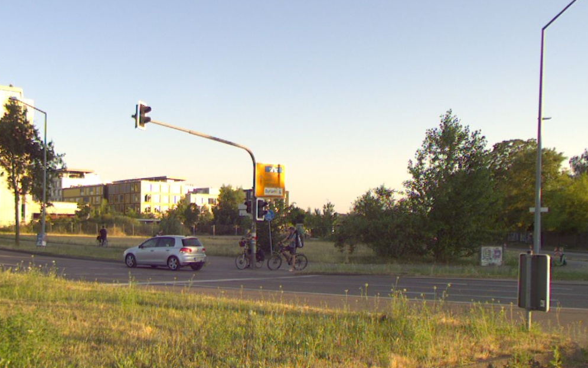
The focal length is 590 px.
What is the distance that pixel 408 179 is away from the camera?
34.1m

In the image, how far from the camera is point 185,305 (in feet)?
31.2

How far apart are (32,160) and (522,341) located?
1697 inches

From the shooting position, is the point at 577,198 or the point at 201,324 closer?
the point at 201,324

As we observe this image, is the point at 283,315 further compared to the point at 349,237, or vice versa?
the point at 349,237

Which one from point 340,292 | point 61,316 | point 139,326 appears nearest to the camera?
point 139,326

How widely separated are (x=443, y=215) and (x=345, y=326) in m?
26.0

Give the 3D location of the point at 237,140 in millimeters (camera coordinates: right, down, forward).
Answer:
(-2512, -1812, 25757)

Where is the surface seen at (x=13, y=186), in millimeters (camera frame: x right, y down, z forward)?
(-21470, 19, 42227)

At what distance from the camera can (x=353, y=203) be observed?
109 feet

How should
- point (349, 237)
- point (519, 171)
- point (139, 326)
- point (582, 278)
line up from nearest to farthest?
point (139, 326), point (582, 278), point (349, 237), point (519, 171)

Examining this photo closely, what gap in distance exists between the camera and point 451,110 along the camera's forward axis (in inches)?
1311

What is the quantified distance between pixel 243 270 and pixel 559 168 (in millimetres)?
66447

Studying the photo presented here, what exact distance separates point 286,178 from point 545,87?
1075cm

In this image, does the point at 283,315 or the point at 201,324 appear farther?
the point at 283,315

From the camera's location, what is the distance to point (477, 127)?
32.8 meters

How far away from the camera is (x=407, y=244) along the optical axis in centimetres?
3394

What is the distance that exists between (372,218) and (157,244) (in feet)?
39.6

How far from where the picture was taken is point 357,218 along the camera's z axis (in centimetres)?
3251

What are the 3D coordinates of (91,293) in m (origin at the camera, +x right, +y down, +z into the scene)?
(-3.84, 2.00, 10.59)

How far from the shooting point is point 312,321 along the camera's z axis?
8227 mm

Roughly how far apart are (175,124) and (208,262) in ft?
27.8

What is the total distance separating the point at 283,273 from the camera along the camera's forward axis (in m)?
23.7
